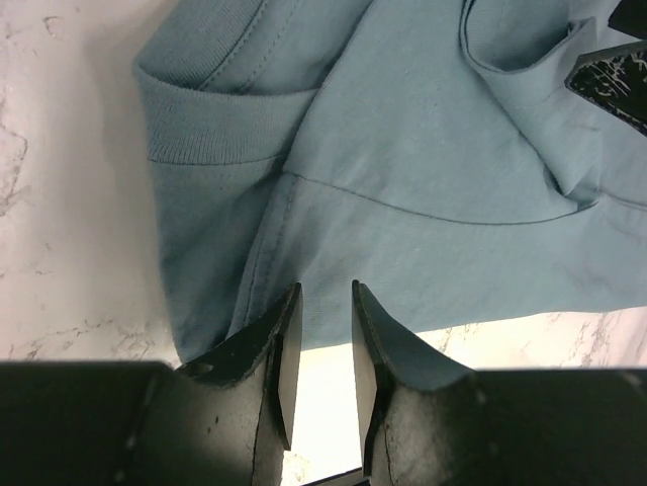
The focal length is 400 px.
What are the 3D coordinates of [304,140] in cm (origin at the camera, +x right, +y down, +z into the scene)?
(-0.8, -3.6, 13.6)

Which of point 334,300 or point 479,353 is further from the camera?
point 479,353

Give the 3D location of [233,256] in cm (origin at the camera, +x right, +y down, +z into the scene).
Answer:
(-3.4, 0.4, 14.0)

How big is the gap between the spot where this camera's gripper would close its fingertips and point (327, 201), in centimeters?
3.5

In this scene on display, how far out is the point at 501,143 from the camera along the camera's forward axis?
7.68 inches

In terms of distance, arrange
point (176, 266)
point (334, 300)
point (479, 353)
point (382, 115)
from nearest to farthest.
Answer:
1. point (176, 266)
2. point (382, 115)
3. point (334, 300)
4. point (479, 353)

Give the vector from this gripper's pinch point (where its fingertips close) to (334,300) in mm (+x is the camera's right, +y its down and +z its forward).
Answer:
(4, 6, 26)

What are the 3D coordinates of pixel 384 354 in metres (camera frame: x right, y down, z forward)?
(0.012, 0.023, 0.083)

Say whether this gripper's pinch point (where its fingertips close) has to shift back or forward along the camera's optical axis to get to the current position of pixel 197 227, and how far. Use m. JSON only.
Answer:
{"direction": "back", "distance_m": 0.020}

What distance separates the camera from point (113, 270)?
0.12m

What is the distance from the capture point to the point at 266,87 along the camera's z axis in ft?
0.42

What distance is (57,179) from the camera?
0.351 feet

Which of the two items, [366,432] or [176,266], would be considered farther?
[176,266]

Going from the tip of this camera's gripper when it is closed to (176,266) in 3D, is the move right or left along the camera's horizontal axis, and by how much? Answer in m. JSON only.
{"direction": "left", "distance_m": 0.049}

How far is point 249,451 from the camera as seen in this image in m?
0.06

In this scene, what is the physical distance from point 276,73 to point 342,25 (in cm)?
2.9

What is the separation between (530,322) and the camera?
300 mm

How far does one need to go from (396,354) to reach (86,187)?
96 millimetres

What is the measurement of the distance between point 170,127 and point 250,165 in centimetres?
2.7

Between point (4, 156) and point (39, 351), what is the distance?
59 mm

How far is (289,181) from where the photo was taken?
0.14m

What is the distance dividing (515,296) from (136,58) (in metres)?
0.24

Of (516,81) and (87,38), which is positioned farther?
(516,81)

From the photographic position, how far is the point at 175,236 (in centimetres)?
12.6

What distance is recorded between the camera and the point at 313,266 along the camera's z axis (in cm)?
16.0

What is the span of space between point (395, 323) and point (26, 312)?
0.348 feet

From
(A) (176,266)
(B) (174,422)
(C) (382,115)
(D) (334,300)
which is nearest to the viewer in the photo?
(B) (174,422)
